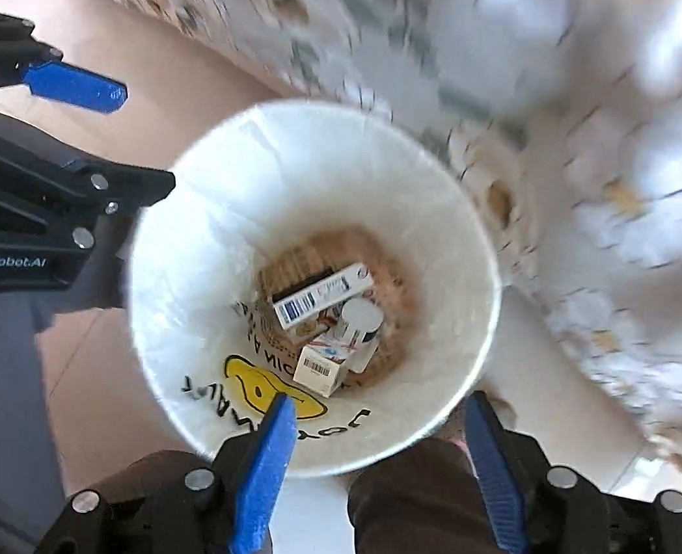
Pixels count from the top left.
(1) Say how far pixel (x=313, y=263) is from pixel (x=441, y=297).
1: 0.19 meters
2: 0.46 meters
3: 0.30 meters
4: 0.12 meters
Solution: 1: 0.19 meters
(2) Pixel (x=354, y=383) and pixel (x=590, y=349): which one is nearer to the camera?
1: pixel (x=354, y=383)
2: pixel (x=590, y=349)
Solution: 2: pixel (x=590, y=349)
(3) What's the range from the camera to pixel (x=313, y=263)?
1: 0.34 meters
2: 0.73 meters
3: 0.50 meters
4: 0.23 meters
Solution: 3: 0.50 meters
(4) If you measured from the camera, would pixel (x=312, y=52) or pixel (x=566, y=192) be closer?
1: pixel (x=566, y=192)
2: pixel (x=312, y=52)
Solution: 1: pixel (x=566, y=192)
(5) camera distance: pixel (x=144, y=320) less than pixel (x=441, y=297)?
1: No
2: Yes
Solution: 2: Yes
